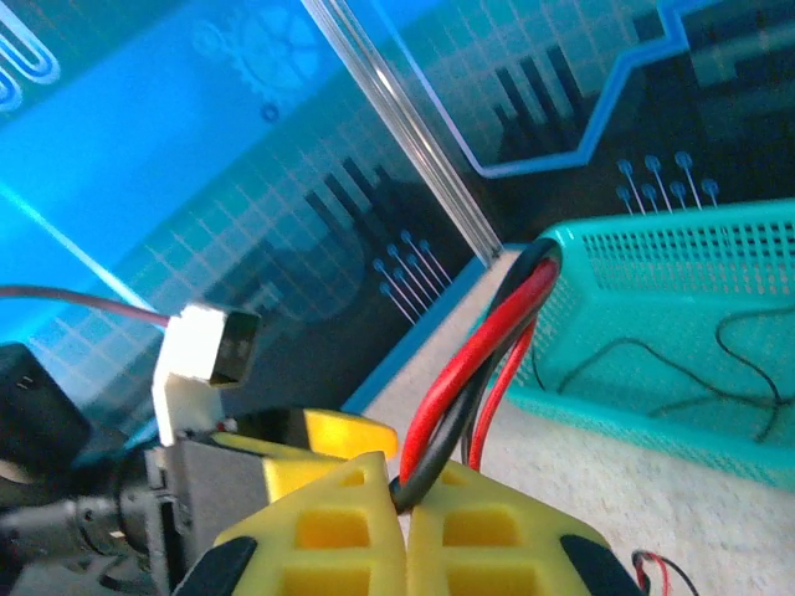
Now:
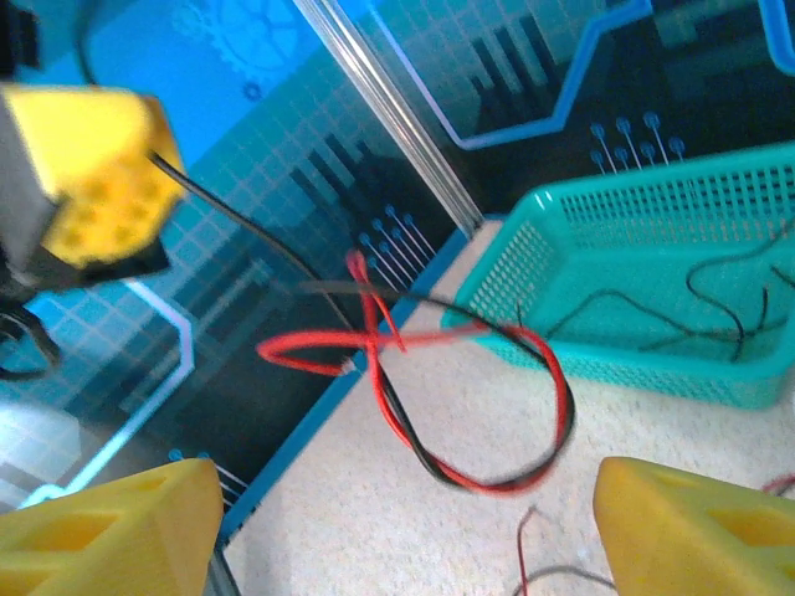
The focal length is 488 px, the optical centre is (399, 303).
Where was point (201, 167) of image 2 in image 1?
[215, 188]
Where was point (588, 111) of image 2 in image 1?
[615, 146]
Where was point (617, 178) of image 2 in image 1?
[645, 219]
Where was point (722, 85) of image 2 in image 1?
[762, 127]
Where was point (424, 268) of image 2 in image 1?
[439, 297]
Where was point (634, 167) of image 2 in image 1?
[663, 208]
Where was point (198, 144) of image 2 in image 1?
[212, 165]
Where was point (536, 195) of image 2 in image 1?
[556, 232]
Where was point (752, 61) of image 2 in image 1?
[793, 104]
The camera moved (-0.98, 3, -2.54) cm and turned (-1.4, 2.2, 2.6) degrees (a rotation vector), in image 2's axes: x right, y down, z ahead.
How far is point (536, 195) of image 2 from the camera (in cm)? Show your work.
Same point in image 1: (556, 232)
Lens distortion: small
With the camera's turn undone = (556, 232) rotated by (1.4, -2.2, -2.6) degrees = (533, 214)
Shift in y = 214 − 195 = 19 px
Pixels from centre = 214 − 303 = -89 px
Depth = (focal length × move down − pixels from centre × move ahead) ÷ shift = (488 × 3 − (-89) × (-2.54)) ÷ 19 = (1464 − 226.06) ÷ 19 = 1237.94 ÷ 19 = 65.2 cm
